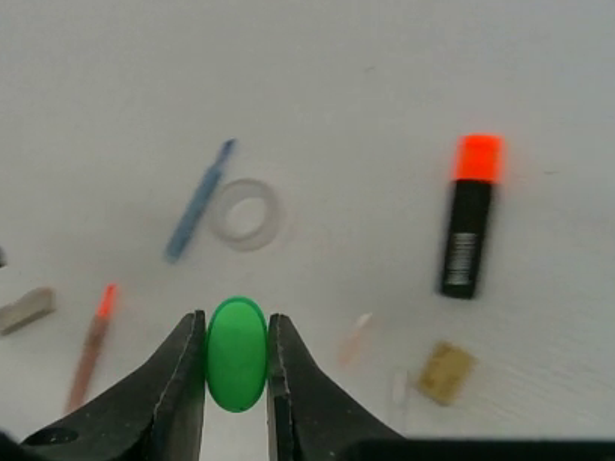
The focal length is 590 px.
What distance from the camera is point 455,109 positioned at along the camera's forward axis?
42.0cm

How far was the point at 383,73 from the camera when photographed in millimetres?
450

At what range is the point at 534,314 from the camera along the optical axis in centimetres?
35.4

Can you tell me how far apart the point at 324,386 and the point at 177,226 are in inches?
14.41

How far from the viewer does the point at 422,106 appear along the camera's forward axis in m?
0.43

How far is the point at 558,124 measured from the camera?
15.52 inches

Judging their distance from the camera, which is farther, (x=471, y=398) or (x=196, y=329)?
(x=471, y=398)

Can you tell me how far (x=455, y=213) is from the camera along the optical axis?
1.233 feet

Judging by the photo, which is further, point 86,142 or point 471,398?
point 86,142

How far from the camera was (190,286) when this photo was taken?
43.1 centimetres

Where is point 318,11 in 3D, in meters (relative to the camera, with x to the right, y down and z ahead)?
(0.008, -0.178, 0.492)

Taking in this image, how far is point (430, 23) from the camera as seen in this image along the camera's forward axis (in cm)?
45.4

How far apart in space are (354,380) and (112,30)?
407 millimetres

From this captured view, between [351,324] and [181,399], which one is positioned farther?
[351,324]

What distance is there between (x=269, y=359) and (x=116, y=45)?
506 millimetres

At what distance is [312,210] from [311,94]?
9.8 centimetres

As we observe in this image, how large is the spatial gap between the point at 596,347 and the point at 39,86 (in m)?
0.52

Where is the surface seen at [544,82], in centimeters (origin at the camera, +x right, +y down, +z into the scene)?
(15.6, -9.8, 40.8)

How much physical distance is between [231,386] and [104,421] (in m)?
0.05

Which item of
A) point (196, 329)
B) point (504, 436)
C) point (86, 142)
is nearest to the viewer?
point (196, 329)

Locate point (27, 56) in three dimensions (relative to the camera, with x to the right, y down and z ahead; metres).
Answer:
(-0.285, -0.177, 0.590)

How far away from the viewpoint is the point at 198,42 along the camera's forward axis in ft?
1.71

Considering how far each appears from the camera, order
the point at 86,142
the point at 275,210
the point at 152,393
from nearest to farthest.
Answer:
1. the point at 152,393
2. the point at 275,210
3. the point at 86,142
